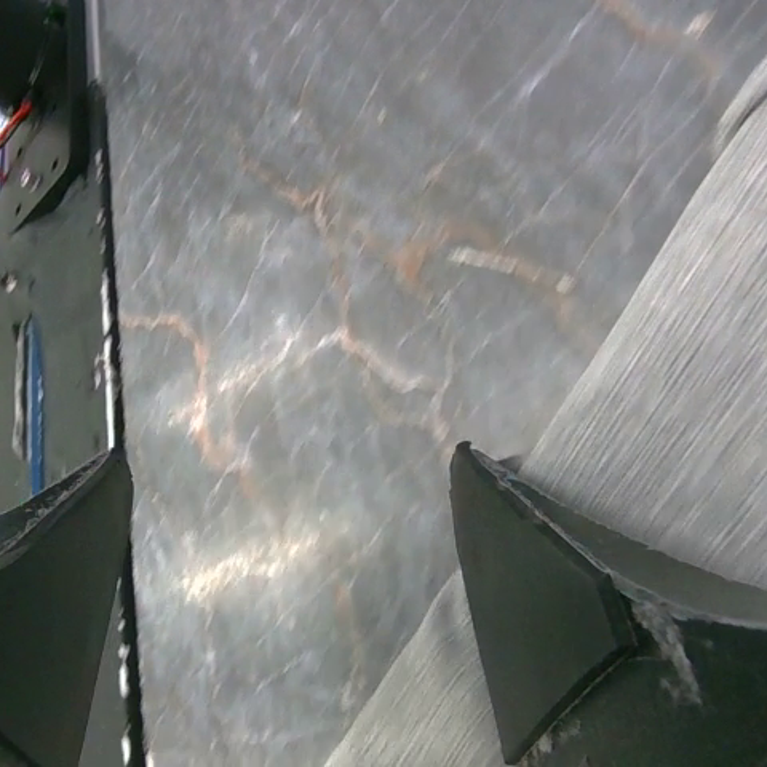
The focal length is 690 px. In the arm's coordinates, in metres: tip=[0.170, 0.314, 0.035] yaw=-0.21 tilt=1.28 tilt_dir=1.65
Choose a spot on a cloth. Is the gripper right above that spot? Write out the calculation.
Cloth: at (759, 440)
Going straight down, the gripper lands at: (378, 479)
Error right in the picture ≈ 0.081 m
Error up in the picture ≈ -0.002 m
Picture right, in the arm's axes = (cos(yaw), sin(yaw)) = (cos(-0.21), sin(-0.21)) = (0.978, -0.208)
Picture up, in the arm's axes = (-sin(yaw), cos(yaw)) = (0.208, 0.978)
Move = error right * picture right + error up * picture up = 0.081 * (0.978, -0.208) + (-0.002) * (0.208, 0.978) = (0.079, -0.019) m
Target = tip + move = (0.170, 0.314) + (0.079, -0.019) = (0.249, 0.295) m
Length of the move = sqrt(0.079^2 + (-0.019)^2) = 0.081 m
Lined up (within 0.02 m)? 0.081 >= 0.02, so no
